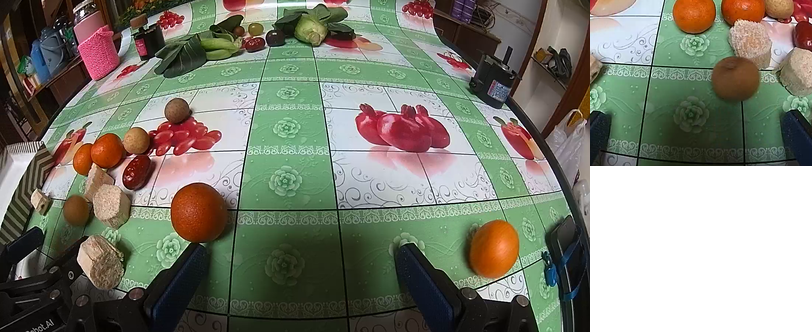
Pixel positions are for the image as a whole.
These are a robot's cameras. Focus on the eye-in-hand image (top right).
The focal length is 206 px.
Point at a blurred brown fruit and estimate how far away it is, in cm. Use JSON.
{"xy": [735, 78], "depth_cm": 10.3}
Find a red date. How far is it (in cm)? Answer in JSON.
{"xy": [806, 36], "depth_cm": 13.0}
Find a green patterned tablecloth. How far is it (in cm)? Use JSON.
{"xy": [692, 68], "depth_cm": 13.3}
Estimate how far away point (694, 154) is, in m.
0.10
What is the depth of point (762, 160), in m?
0.10
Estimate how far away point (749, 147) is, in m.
0.10
